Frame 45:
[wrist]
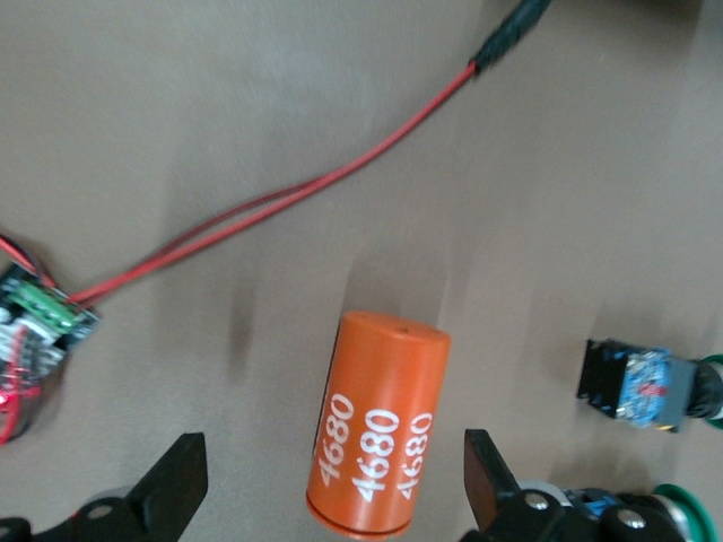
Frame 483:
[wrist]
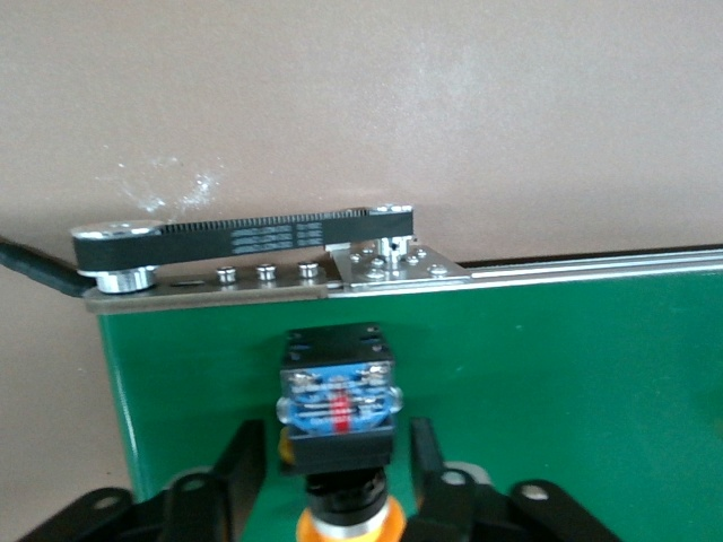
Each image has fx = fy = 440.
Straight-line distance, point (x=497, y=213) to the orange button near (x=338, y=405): 14.5 cm.
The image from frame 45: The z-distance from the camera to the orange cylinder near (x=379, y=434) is 16.0 cm.
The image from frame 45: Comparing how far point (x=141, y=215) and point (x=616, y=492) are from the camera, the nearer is point (x=141, y=215).
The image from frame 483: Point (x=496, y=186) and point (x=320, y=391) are 14.9 cm apart.
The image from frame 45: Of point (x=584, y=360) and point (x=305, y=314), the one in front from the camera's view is point (x=305, y=314).
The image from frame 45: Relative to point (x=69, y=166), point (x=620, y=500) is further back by 6.1 cm.
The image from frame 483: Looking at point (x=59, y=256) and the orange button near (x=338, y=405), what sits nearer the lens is the orange button near (x=338, y=405).
